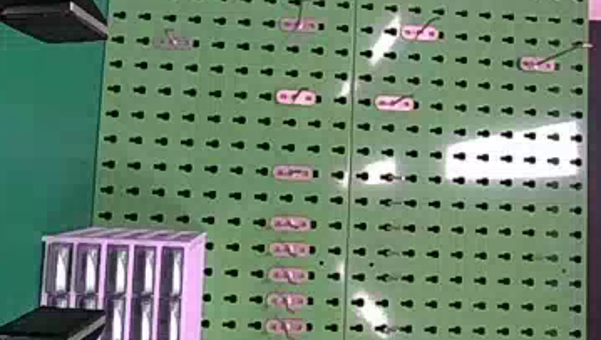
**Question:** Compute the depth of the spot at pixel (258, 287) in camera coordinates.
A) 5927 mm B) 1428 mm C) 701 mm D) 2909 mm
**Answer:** C

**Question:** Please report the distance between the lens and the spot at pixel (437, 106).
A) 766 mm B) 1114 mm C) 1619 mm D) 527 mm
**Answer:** A

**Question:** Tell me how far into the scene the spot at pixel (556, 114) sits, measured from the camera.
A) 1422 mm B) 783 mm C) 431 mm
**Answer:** B

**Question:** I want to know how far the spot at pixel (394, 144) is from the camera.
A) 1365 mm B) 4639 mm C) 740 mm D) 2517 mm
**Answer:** C

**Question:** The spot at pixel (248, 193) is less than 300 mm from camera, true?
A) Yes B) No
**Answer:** B

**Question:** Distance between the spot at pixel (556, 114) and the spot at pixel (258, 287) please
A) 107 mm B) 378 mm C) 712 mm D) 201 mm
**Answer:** C

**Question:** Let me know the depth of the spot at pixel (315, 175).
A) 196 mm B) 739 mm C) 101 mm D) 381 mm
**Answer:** B

